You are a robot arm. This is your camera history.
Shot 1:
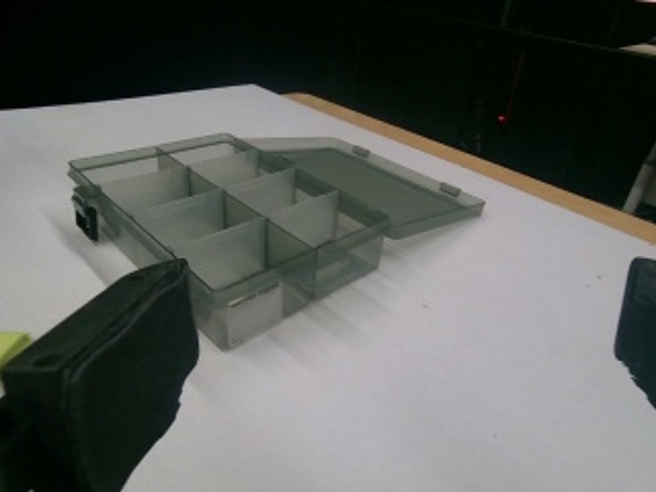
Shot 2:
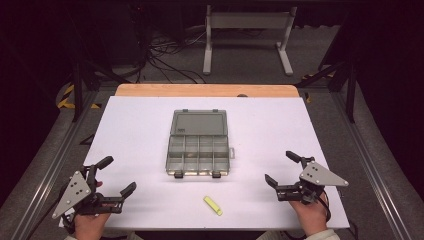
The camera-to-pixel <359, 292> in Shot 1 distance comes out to 29.1 centimeters.
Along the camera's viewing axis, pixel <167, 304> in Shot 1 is 7.2 centimeters out.
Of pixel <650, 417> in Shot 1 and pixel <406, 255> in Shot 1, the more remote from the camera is pixel <406, 255> in Shot 1.
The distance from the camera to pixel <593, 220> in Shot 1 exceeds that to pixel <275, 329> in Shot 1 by 16.8 centimeters.
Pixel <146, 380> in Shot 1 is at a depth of 6.6 centimeters.
